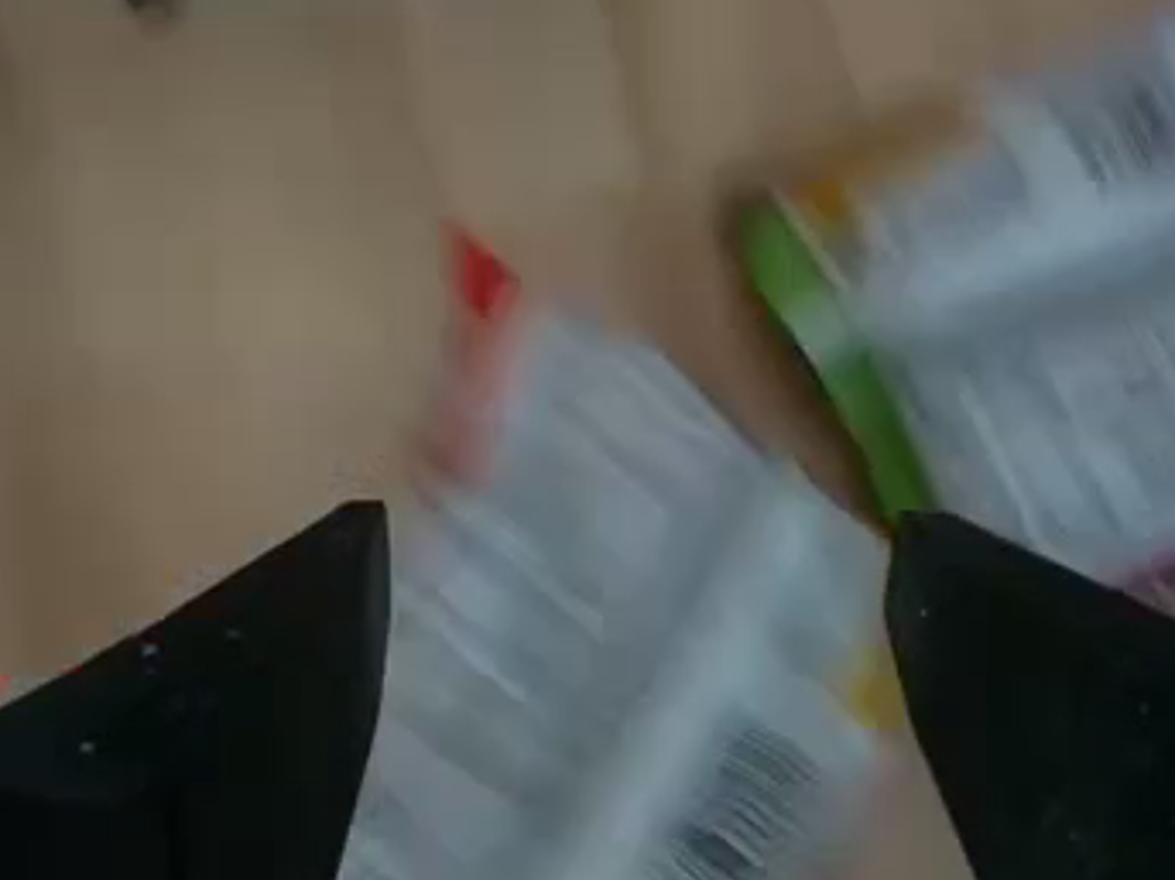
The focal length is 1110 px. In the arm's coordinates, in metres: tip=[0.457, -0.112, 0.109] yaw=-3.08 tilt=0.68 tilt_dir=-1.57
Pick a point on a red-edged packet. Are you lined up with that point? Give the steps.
Red-edged packet: at (632, 720)
Where the gripper would land, going straight down: (584, 655)
Error right in the image ≈ 0.008 m
Error up in the image ≈ -0.012 m
Image right, in the arm's axes = (cos(yaw), sin(yaw)) = (cos(-3.08), sin(-3.08)) = (-0.998, -0.062)
Image up, in the arm's axes = (-sin(yaw), cos(yaw)) = (0.062, -0.998)
Move = error right × image right + error up × image up = 0.008 × (-0.998, -0.062) + (-0.012) × (0.062, -0.998) = (-0.009, 0.011) m
Goal = tip + move = (0.457, -0.112) + (-0.009, 0.011) = (0.448, -0.101) m
Distance to move = √((-0.009)² + 0.011²) = 0.014 m
Lined up (within 0.02 m)? 0.014 < 0.02, so yes
